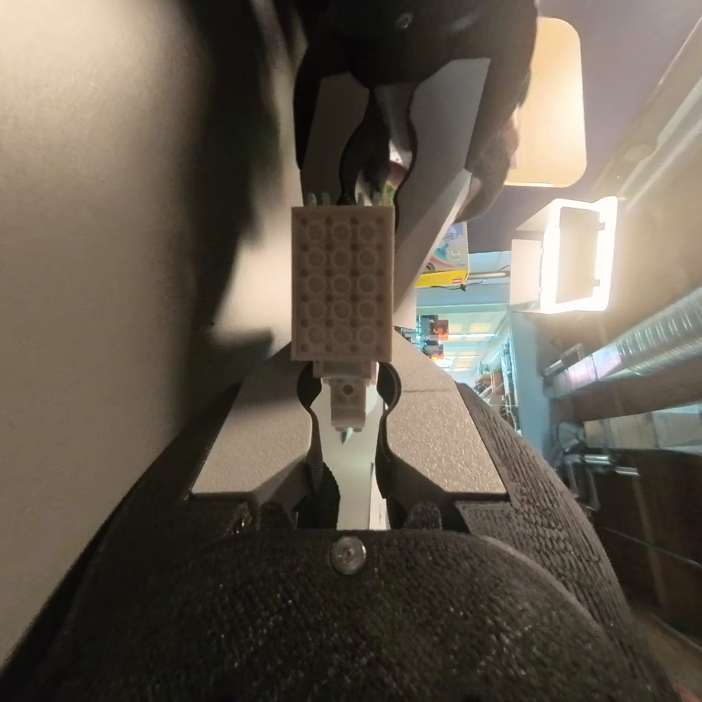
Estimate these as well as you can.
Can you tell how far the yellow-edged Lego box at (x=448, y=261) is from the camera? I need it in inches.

18.8 in.

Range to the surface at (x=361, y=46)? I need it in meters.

0.121 m.

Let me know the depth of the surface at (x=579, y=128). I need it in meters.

0.562 m.

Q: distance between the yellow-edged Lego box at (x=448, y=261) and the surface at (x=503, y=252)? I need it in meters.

5.069 m.

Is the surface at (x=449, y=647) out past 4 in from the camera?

No.

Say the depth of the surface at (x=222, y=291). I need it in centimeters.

10.0 cm.

